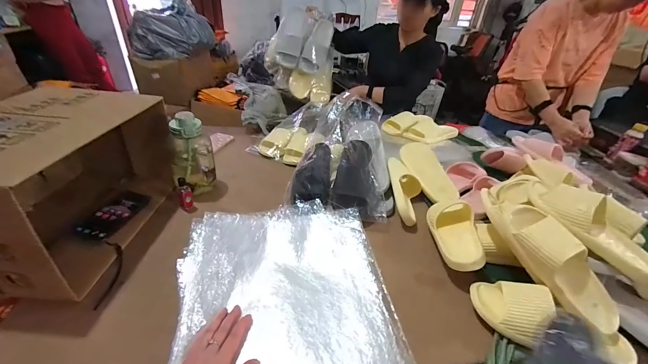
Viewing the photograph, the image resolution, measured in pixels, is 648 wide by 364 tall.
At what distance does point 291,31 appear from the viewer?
131.4cm

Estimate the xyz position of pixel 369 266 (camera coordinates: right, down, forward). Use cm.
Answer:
(9.2, 17.3, 58.0)

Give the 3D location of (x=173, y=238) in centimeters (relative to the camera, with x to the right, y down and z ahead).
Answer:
(-36.1, 13.6, 68.0)

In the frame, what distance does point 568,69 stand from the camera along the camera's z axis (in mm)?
1327

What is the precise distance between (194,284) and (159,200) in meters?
0.35

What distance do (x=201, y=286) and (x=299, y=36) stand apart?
48.07 inches

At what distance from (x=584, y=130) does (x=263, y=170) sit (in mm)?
1372

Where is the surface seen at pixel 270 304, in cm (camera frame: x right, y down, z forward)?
(-9.7, 22.0, 50.9)

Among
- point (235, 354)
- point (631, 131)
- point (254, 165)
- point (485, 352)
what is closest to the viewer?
point (235, 354)

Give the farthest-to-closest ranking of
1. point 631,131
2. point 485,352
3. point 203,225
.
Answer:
point 631,131 > point 203,225 > point 485,352

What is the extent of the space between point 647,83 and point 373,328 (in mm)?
2142

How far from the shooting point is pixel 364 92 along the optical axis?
1391 millimetres

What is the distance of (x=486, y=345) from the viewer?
0.50 m

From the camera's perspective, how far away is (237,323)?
0.47 meters

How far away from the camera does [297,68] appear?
1289 mm

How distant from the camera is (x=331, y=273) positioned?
1.866 feet

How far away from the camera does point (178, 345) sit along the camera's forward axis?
1.465 ft

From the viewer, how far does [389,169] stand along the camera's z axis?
34.14 inches

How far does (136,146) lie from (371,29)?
1.28 metres

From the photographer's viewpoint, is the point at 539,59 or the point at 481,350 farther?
the point at 539,59

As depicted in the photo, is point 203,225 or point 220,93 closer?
point 203,225

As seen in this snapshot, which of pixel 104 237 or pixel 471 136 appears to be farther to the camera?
pixel 471 136

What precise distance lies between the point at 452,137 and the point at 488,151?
0.19 m
